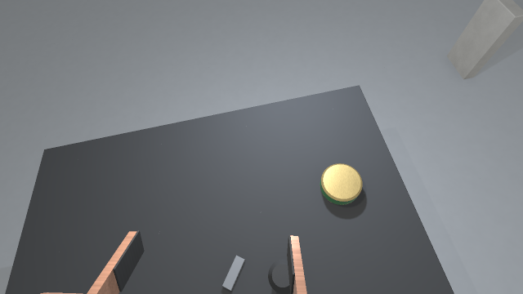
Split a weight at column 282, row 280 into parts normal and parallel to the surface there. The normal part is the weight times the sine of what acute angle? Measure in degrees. about 90 deg
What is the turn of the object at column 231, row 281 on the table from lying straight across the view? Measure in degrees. about 65 deg
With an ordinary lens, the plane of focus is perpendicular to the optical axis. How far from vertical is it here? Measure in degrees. about 62 deg
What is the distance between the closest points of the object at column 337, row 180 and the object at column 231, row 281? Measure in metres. about 0.21 m
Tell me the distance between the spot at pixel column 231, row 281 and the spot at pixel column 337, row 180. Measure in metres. about 0.30 m
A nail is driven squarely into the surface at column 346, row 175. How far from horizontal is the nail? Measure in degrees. about 90 deg
